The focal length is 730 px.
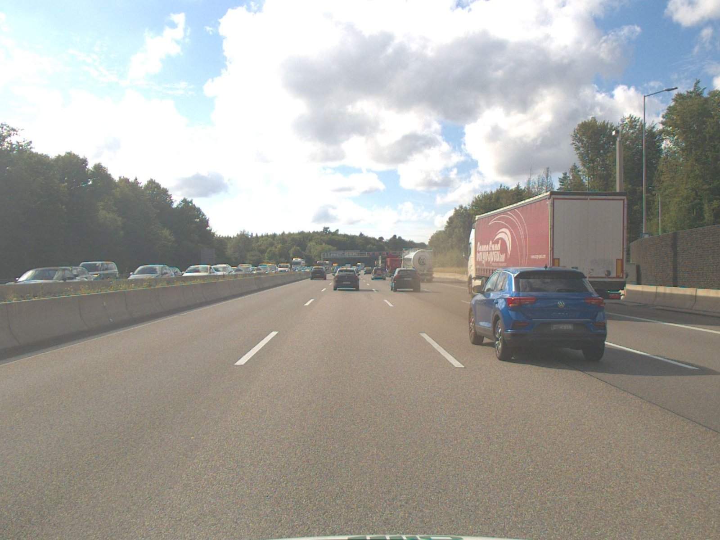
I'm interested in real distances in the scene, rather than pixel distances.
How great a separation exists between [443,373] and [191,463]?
218 inches

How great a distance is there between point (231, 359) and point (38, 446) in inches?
230

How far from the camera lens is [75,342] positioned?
14551 millimetres

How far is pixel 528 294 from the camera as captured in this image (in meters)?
11.0

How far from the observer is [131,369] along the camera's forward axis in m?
10.7

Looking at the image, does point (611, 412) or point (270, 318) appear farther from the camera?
point (270, 318)

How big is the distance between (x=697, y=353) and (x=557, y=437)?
800cm

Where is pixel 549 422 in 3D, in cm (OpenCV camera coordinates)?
(189, 145, 724)

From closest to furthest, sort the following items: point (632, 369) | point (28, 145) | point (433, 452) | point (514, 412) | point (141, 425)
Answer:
point (433, 452) < point (141, 425) < point (514, 412) < point (632, 369) < point (28, 145)

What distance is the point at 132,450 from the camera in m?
6.08

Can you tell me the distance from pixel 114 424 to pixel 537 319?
6094 millimetres

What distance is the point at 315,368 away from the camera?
11.2 meters

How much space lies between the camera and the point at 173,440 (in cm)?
645

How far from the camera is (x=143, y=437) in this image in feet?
21.5

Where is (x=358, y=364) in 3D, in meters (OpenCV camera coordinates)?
(-0.03, 1.44, 11.57)

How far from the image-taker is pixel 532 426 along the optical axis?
7.17 m

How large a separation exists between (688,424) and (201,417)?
489cm

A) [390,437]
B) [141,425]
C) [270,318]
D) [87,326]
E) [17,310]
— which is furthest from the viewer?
[270,318]

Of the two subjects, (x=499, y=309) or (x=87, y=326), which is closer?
(x=499, y=309)

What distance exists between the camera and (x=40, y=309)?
47.7 feet

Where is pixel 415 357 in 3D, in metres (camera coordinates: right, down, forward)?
(0.96, 1.43, 12.47)

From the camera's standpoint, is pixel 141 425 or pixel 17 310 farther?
pixel 17 310

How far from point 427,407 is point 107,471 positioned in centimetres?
367
